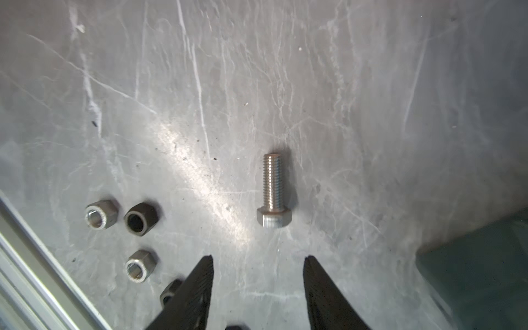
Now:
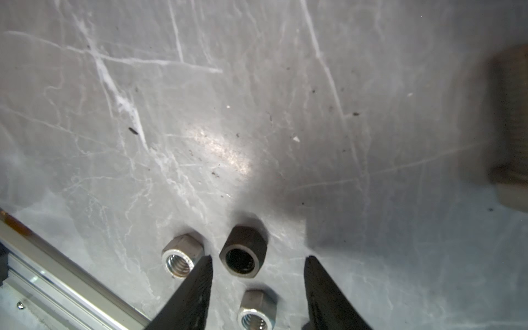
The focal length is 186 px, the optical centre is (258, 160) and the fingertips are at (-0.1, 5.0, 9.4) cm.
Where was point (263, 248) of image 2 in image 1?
[153, 219]
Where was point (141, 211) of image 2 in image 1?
[81, 176]
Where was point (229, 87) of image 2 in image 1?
[158, 122]
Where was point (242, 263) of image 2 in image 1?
[136, 225]
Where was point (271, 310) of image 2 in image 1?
[149, 265]
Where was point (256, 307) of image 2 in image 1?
[139, 259]
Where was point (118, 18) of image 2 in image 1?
[107, 63]
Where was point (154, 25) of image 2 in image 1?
[126, 76]
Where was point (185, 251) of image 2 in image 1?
[103, 209]
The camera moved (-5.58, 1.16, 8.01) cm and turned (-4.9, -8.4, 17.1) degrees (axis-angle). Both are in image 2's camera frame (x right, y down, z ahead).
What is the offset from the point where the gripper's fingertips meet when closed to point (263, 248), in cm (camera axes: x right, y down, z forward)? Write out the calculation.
Match in image 1: (153, 219)
Lens distortion: small
Corrected for the turn = (153, 219) rotated by (4.9, 8.4, -17.1) degrees = (206, 221)
Parallax in x = 206 - 263 = -57 px
Pixels from centre = 206 - 258 = -52 px
Depth = (focal length * move right - pixels from centre * move ahead) / parallax = (186 * (-5.58) - (-52) * 8.01) / (-57) = (-1037.88 - (-416.52)) / (-57) = -621.36 / (-57) = 10.9 cm
Right of the camera ~ 0.3 cm
Down from the camera ~ 4.8 cm
Offset = (right, down, depth) - fingertips = (0.3, 4.8, 10.9) - (-0.1, 5.0, 9.4) = (0.4, -0.2, 1.5) cm
If I closed now, would that point be between the fingertips? maybe
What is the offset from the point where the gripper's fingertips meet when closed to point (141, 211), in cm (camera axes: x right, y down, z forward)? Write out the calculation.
Match in image 1: (81, 176)
Lens distortion: small, but non-square pixels can throw off triangulation
Estimated depth ~ 12.7 cm
Right of the camera ~ -8.0 cm
Down from the camera ~ 3.3 cm
Offset = (right, down, depth) - fingertips = (-8.0, 3.3, 12.7) - (-0.1, 5.0, 9.4) = (-7.9, -1.7, 3.3) cm
If I closed now, would that point be between the fingertips? no
